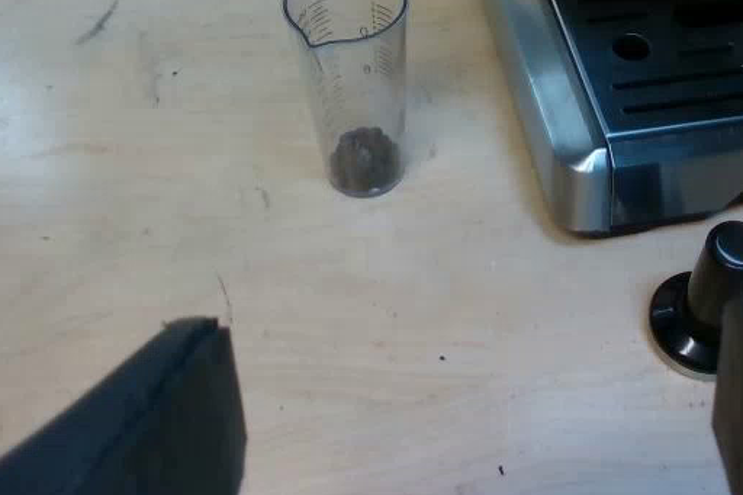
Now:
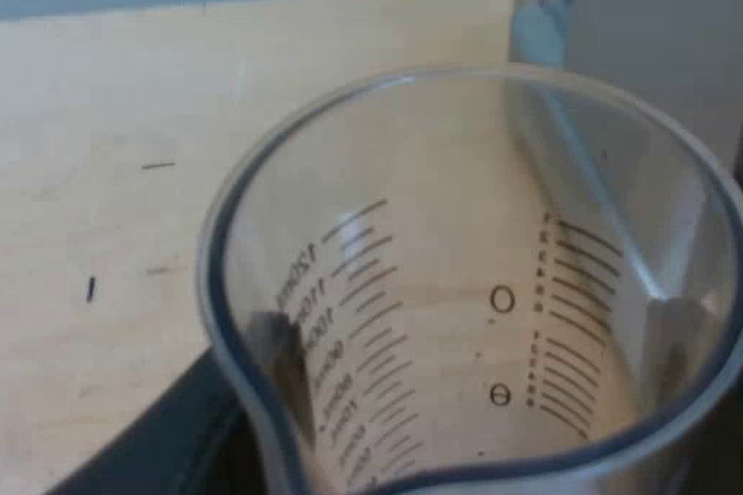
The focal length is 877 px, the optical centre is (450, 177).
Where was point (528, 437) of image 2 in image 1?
[397, 1]
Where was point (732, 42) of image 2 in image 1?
out of view
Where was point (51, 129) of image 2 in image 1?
out of view
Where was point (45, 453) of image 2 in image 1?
[190, 52]
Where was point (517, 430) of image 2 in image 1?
out of view
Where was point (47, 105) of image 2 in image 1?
out of view
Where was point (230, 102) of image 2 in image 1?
out of view
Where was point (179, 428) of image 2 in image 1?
on the gripper
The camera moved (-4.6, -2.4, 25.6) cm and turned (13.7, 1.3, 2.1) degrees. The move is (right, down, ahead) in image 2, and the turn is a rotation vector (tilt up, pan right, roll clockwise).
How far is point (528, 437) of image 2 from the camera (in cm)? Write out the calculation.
Same point in image 1: (397, 1)
Lens distortion: small
With the camera's turn undone = (397, 1) rotated by (-13.7, -1.3, -2.1) degrees = (376, 215)
Shift in y = 215 - 437 = -222 px
Pixels from centre = 215 - 177 = 38 px
Depth = (focal length * move down - pixels from centre * move ahead) / shift = (877 * (-2.4) - 38 * 25.6) / (-222) = (-2104.8 - 972.8) / (-222) = -3077.6 / (-222) = 13.9 cm
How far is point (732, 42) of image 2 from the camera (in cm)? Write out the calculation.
Same point in image 1: out of view, so can't triangulate
Depth ~ 19.6 cm
